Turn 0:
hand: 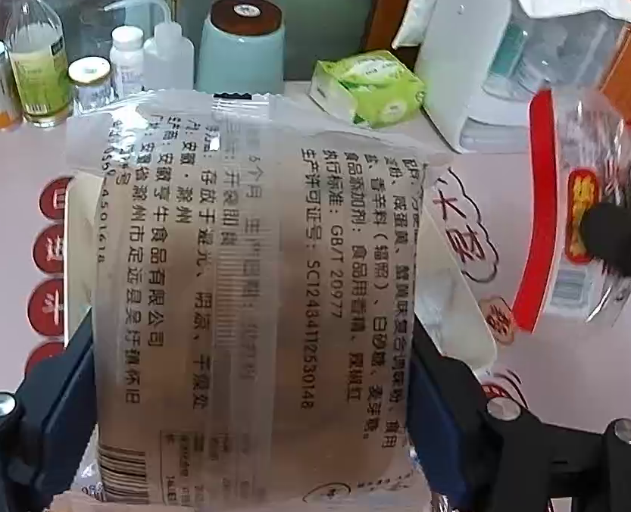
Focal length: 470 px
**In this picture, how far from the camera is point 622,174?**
About 0.135 m

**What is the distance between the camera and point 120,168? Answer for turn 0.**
About 0.089 m

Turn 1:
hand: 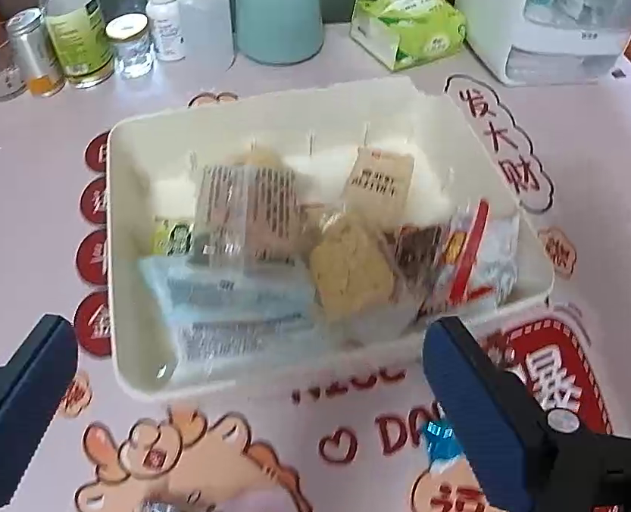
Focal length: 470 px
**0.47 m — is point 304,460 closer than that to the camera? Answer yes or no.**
Yes

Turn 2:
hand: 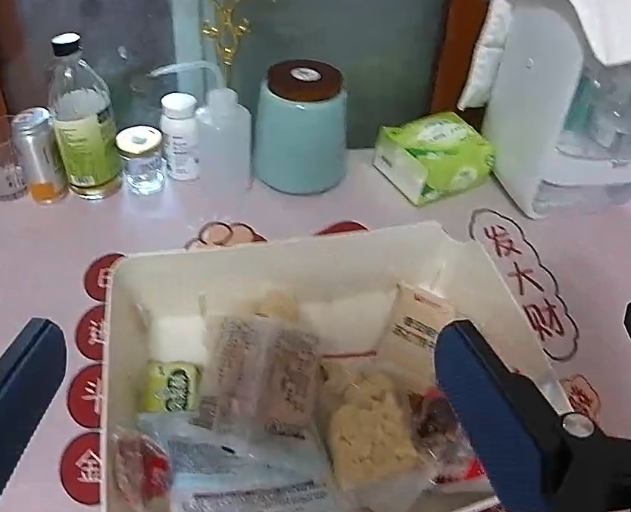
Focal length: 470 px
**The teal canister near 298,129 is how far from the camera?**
About 0.491 m

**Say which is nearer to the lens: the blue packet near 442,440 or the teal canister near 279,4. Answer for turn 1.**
The blue packet

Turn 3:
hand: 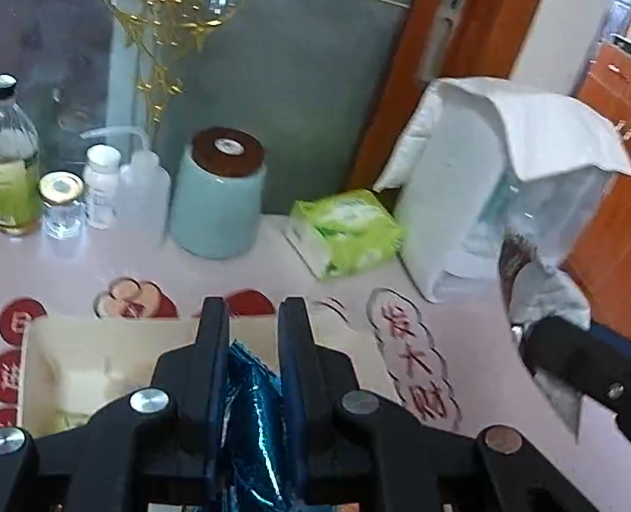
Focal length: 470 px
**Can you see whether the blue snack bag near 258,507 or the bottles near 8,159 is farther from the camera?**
The bottles

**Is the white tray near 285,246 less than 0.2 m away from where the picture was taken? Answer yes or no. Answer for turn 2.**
No

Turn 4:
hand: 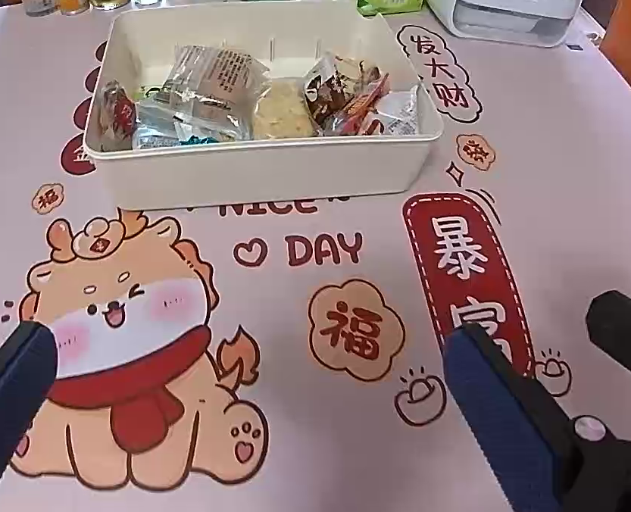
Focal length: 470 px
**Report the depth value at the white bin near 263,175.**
About 0.397 m

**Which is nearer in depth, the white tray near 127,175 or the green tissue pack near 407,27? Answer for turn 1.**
The white tray

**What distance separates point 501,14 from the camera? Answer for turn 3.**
About 0.530 m

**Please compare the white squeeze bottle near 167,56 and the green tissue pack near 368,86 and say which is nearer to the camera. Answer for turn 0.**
The white squeeze bottle

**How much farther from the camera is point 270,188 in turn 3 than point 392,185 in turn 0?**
0.587 m

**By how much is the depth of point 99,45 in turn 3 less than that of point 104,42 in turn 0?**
0.073 m

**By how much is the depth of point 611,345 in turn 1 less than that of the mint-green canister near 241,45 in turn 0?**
0.097 m

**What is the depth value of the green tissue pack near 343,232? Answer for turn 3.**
About 0.584 m

